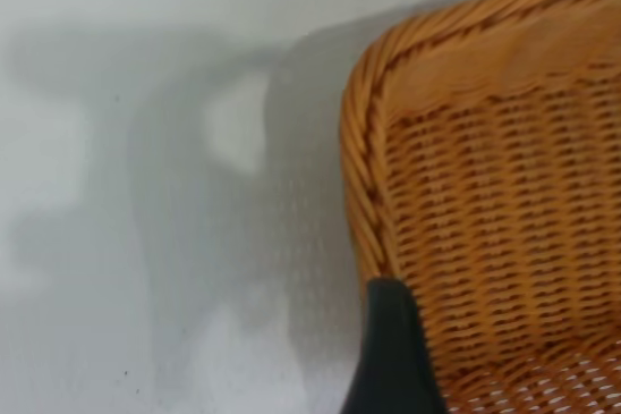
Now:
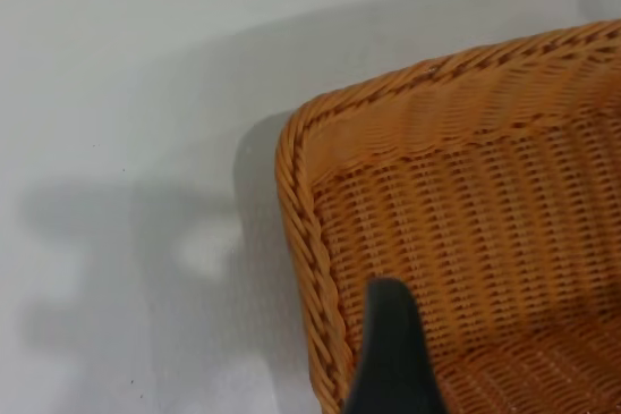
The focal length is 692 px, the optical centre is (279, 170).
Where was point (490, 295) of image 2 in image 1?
[581, 279]
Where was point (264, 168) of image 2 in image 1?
[304, 101]
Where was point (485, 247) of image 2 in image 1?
[583, 219]
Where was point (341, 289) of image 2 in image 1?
[400, 267]
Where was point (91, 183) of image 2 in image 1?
[69, 112]
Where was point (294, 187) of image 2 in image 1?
[365, 155]
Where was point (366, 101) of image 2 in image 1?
[478, 27]
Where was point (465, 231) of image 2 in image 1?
[560, 198]
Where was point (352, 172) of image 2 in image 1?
[424, 116]
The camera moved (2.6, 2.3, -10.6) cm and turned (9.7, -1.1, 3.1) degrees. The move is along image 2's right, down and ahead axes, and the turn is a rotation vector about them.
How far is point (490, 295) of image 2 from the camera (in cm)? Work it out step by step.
Same point in image 1: (581, 279)
Lens distortion: small
Corrected for the turn = (581, 279) rotated by (-9.7, 1.1, -3.1) degrees = (619, 387)
Parallax in x = 619 - 490 = 129 px
Pixels from centre = 619 - 279 = 340 px
Depth = (focal length · move right - pixels from centre · move ahead) / parallax = (692 · 2.6 - 340 · (-10.6)) / 129 = (1799.2 - (-3604)) / 129 = 5403.2 / 129 = 41.9 cm
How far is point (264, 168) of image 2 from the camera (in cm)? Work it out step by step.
Same point in image 1: (304, 101)
Lens distortion: small
Corrected for the turn = (304, 101) rotated by (-9.7, 1.1, -3.1) degrees = (317, 217)
Parallax in x = 317 - 264 = 53 px
Pixels from centre = 317 - 279 = 38 px
Depth = (focal length · move right - pixels from centre · move ahead) / parallax = (692 · 2.6 - 38 · (-10.6)) / 53 = (1799.2 - (-402.8)) / 53 = 2202 / 53 = 41.5 cm
